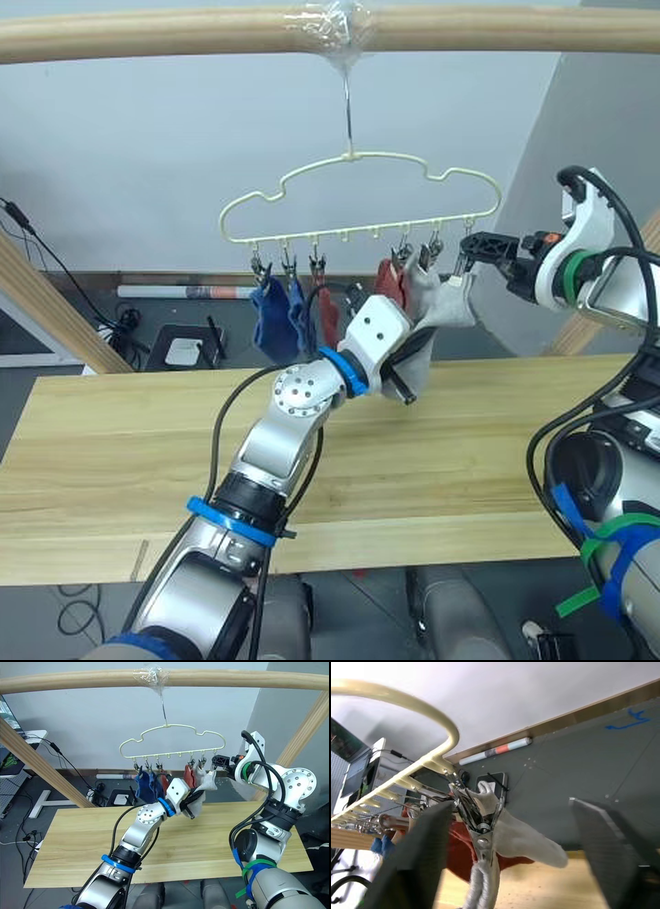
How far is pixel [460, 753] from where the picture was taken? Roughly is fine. 147 cm
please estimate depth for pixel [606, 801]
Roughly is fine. 87 cm
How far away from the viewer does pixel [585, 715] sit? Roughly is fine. 103 cm
